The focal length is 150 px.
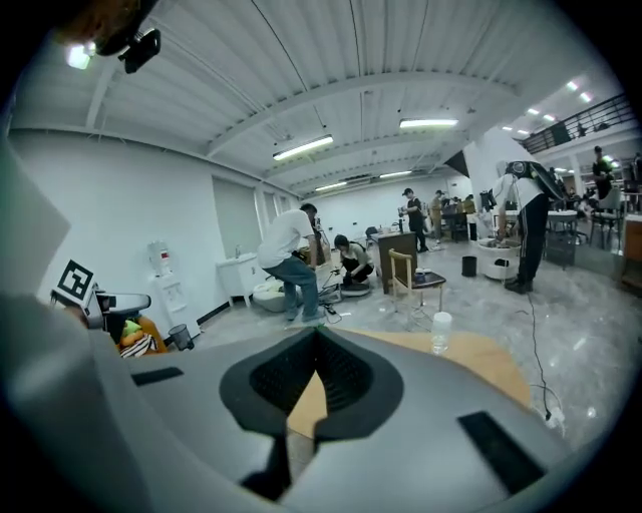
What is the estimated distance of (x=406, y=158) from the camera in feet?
13.596

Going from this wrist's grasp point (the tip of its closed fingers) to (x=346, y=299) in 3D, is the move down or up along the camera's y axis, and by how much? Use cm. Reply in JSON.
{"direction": "down", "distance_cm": 61.4}

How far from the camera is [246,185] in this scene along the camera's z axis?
3.439m

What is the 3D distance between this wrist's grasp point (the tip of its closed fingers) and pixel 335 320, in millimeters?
1632

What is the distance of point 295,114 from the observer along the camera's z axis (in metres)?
1.917

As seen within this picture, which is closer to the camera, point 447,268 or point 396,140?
point 447,268

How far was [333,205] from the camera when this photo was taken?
5085 millimetres

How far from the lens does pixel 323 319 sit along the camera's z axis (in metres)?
1.625

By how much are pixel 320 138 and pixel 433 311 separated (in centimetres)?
301.0

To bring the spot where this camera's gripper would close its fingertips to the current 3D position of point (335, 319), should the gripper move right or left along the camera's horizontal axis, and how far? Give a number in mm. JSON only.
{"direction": "right", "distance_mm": 183}

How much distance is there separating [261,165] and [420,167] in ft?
17.042

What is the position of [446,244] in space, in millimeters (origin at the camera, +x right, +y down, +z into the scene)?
(3659, -167, 3604)

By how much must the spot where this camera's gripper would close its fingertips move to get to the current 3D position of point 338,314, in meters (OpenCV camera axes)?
(0.228, 0.682, 1.565)

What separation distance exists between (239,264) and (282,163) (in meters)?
2.814

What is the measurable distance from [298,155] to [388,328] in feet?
12.731

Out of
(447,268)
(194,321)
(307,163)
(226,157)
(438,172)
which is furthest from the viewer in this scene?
(438,172)

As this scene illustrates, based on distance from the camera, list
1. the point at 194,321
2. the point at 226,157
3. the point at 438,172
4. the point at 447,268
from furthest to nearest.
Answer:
1. the point at 438,172
2. the point at 226,157
3. the point at 447,268
4. the point at 194,321

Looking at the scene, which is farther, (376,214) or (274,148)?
(376,214)

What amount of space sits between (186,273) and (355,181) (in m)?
5.079

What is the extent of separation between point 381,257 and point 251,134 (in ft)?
9.566

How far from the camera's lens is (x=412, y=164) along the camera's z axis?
4.149 m

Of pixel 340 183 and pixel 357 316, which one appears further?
pixel 340 183

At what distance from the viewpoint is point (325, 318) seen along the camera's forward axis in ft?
5.350

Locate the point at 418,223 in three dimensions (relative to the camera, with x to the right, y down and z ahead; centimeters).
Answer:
(253.0, -68.6, 343.4)

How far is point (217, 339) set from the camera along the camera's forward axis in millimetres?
1446

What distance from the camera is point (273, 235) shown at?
4.859 ft

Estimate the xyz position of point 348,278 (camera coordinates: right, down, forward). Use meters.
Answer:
(0.434, 0.408, 2.220)
